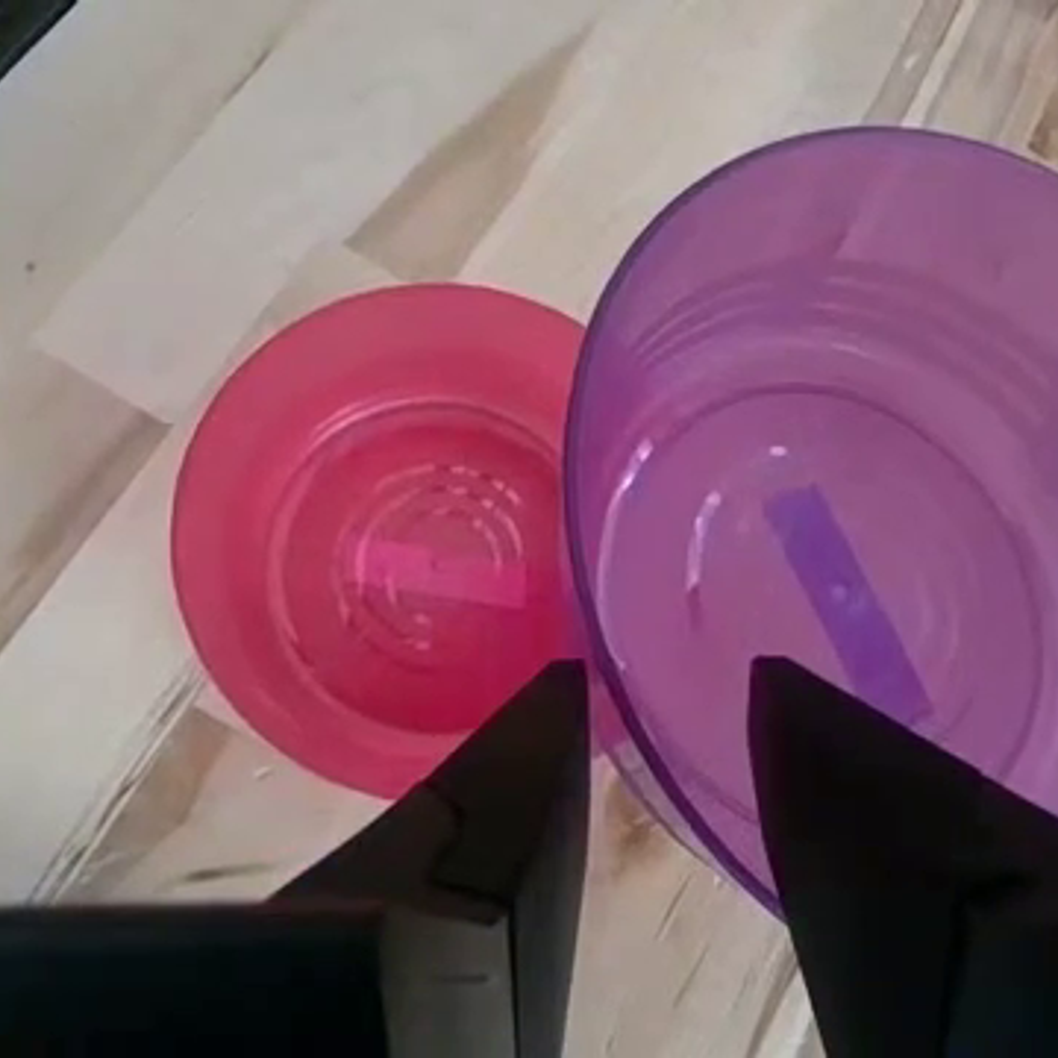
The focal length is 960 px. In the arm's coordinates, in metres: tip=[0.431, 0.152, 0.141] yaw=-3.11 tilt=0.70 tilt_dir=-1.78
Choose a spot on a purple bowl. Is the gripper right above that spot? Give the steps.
Purple bowl: pixel (956, 480)
Spot straight below the gripper: (523, 782)
Offset right in the picture ≈ 0.060 m
Offset up in the picture ≈ 0.044 m
Picture right, in the arm's axes = (cos(yaw), sin(yaw)) = (cos(-3.11), sin(-3.11)) = (-1.000, -0.032)
Picture up, in the arm's axes = (-sin(yaw), cos(yaw)) = (0.032, -1.000)
Move = offset right × picture right + offset up × picture up = 0.060 × (-1.000, -0.032) + 0.044 × (0.032, -1.000) = (-0.059, -0.046) m
New position = tip + move = (0.431, 0.152) + (-0.059, -0.046) = (0.372, 0.106) m
Length of the move = √((-0.059)² + (-0.046)²) = 0.075 m
Lined up (within 0.02 m)? 0.075 ≥ 0.02, so no
